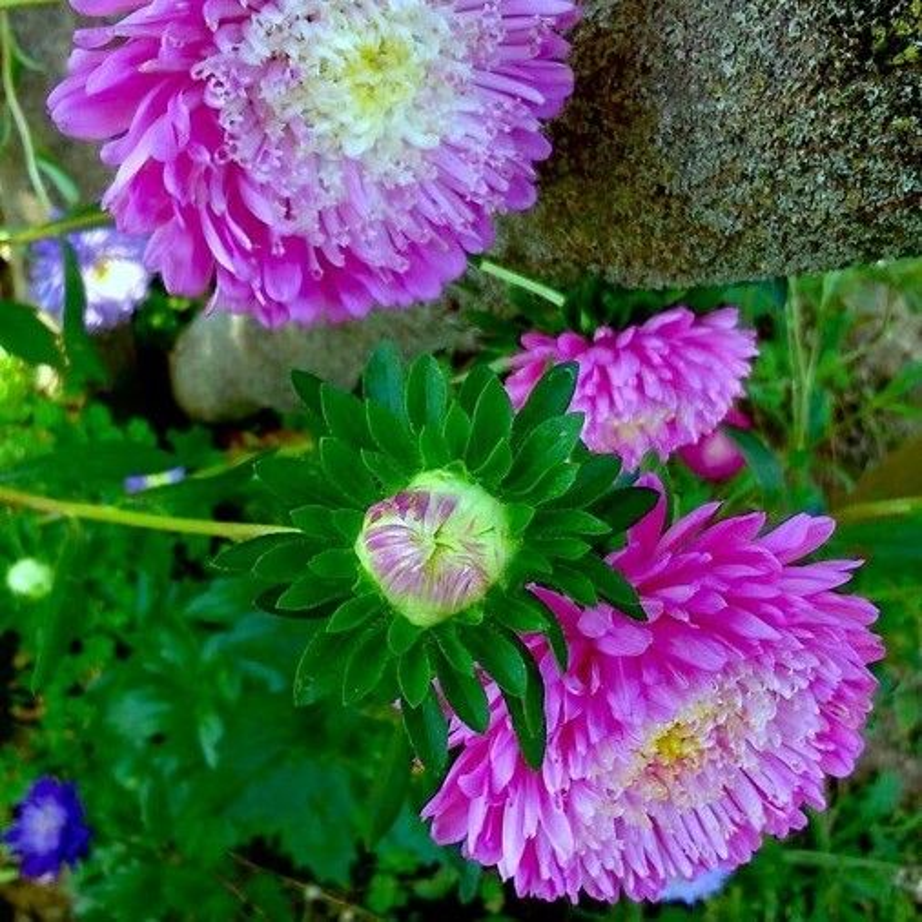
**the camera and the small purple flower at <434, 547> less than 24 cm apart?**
no

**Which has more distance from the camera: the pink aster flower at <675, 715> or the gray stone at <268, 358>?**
the gray stone

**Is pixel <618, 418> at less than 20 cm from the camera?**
no

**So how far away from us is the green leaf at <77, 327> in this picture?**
51.3 cm

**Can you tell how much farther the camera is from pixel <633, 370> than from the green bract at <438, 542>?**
9.5 cm

